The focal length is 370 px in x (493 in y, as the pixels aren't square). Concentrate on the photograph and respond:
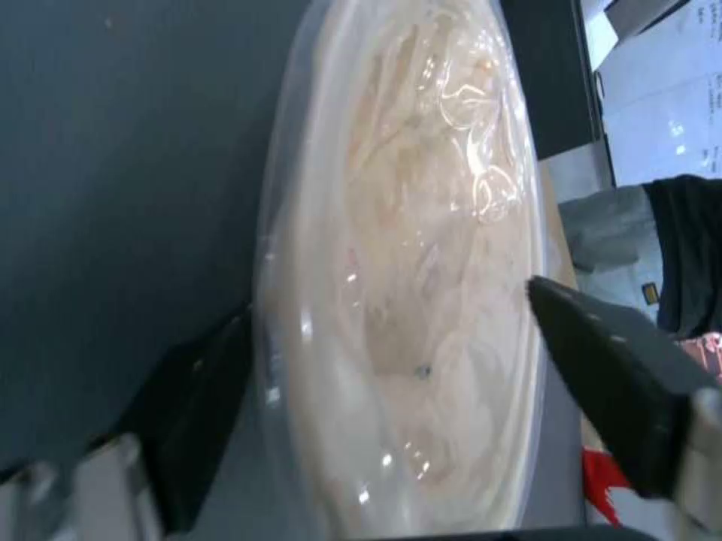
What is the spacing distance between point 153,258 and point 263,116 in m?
0.058

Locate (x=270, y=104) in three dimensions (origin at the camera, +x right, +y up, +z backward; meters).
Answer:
(-0.034, 0.049, -0.139)

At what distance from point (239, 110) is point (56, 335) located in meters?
0.074

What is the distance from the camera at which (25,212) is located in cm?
7.8

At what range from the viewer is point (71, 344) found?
0.272 ft

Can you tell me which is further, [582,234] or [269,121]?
[582,234]

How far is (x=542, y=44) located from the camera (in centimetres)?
45.8

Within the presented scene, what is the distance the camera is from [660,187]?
105.6 centimetres

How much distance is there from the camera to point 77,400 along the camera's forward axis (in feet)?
0.271

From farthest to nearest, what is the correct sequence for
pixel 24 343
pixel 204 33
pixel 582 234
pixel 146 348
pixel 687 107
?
pixel 687 107 → pixel 582 234 → pixel 204 33 → pixel 146 348 → pixel 24 343

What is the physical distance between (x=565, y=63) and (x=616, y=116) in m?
2.437

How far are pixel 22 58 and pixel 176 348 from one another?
0.195 ft

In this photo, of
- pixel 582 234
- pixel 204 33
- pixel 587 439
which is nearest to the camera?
pixel 204 33

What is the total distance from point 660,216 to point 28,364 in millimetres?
1307

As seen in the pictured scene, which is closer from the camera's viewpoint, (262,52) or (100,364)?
(100,364)

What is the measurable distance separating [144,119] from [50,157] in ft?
0.078

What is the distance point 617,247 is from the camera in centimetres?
104.3

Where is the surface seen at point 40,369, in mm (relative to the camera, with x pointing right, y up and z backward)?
(-68, -15, -78)

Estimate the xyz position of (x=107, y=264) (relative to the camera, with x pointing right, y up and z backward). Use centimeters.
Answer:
(-6.3, 0.2, -9.0)

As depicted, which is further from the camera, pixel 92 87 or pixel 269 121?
pixel 269 121

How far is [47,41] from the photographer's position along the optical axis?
0.278 feet

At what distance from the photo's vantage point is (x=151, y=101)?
0.102 meters

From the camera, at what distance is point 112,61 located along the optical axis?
0.095 metres
